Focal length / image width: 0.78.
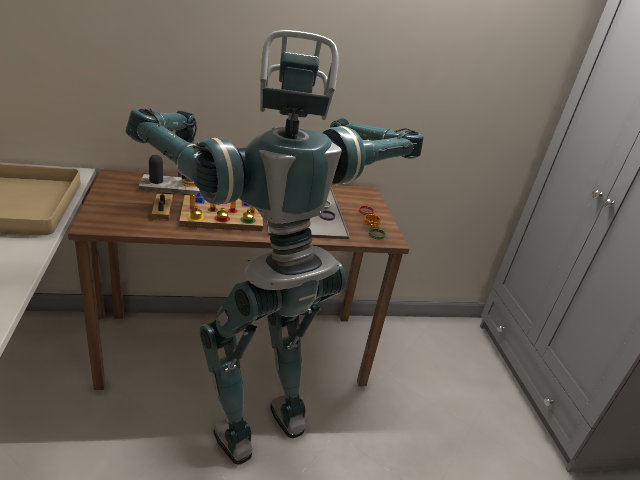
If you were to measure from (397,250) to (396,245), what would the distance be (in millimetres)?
21

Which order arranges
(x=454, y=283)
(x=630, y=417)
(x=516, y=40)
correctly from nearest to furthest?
1. (x=630, y=417)
2. (x=516, y=40)
3. (x=454, y=283)

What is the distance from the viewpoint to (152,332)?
2452 millimetres

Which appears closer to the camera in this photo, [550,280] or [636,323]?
[636,323]

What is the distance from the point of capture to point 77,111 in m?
2.003

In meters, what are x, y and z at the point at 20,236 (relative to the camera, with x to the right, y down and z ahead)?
(-0.975, -0.011, 1.648)

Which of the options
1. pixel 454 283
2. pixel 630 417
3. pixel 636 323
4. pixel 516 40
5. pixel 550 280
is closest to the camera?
pixel 636 323

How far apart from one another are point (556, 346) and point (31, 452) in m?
2.133

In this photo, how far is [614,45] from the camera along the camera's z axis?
1946mm

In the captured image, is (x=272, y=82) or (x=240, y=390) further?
(x=272, y=82)

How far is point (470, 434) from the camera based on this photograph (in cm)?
220.7

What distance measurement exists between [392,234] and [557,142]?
0.893m

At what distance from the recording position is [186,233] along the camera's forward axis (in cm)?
180.6

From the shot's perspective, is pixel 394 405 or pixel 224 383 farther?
pixel 394 405

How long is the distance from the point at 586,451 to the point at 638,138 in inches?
48.90

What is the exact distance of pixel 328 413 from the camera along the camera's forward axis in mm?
2192

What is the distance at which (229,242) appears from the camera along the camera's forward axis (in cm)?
181.0

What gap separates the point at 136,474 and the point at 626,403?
183.6cm

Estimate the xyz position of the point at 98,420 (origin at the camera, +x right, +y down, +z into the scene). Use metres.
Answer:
(-0.876, 0.714, 2.001)

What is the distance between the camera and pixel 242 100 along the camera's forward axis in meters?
2.075

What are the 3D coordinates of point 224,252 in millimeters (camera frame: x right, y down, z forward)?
(-463, 61, 2456)

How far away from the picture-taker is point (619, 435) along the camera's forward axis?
2018 millimetres

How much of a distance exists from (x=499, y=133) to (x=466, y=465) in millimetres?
1453
